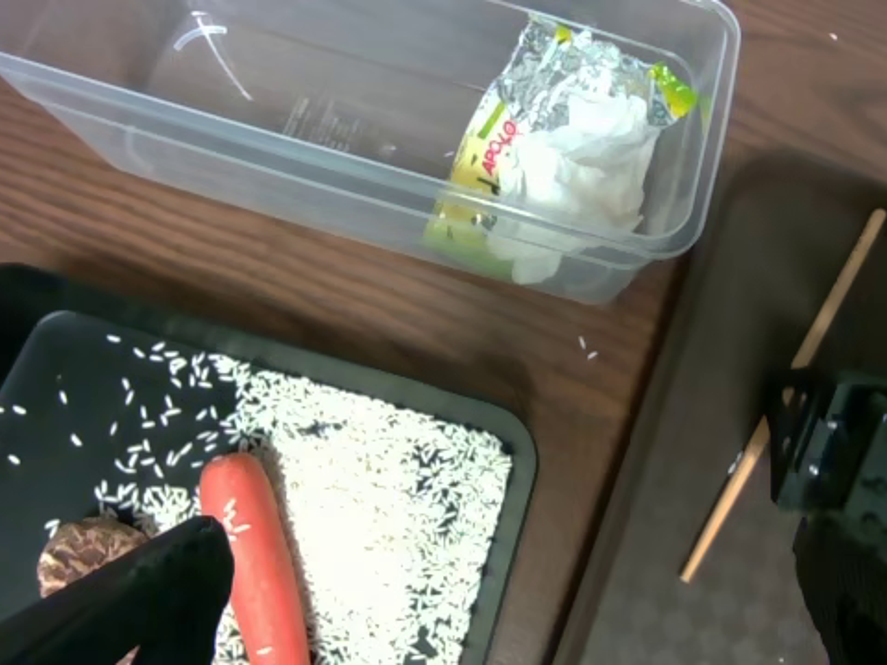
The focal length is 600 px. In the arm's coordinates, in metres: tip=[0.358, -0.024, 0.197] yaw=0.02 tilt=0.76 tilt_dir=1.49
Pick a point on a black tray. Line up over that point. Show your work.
Black tray: at (4, 353)
Where the gripper would land: (468, 528)
Gap right in the picture ~ -0.227 m
Gap up in the picture ~ 0.077 m
Picture right, in the arm's axes = (cos(yaw), sin(yaw)) = (cos(0.02), sin(0.02)) = (1.000, 0.020)
Picture up, in the arm's axes = (-sin(yaw), cos(yaw)) = (-0.020, 1.000)
Move = gap right * picture right + gap up * picture up = -0.227 * (1.000, 0.020) + 0.077 * (-0.020, 1.000) = (-0.229, 0.072) m
Goal = tip + move = (0.358, -0.024) + (-0.229, 0.072) = (0.129, 0.048) m
Distance to move = sqrt((-0.229)**2 + 0.072**2) = 0.240 m
Lined up to begin with (within 0.02 m)? 0.240 >= 0.02, so no
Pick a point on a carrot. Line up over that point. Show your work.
Carrot: at (239, 501)
Where the gripper would land: (468, 528)
Gap right in the picture ~ -0.100 m
Gap up in the picture ~ 0.010 m
Picture right, in the arm's axes = (cos(yaw), sin(yaw)) = (cos(0.02), sin(0.02)) = (1.000, 0.020)
Picture up, in the arm's axes = (-sin(yaw), cos(yaw)) = (-0.020, 1.000)
Move = gap right * picture right + gap up * picture up = -0.100 * (1.000, 0.020) + 0.010 * (-0.020, 1.000) = (-0.100, 0.008) m
Goal = tip + move = (0.358, -0.024) + (-0.100, 0.008) = (0.258, -0.016) m
Distance to move = sqrt((-0.100)**2 + 0.008**2) = 0.100 m
Lined up to begin with (within 0.02 m)? 0.100 >= 0.02, so no
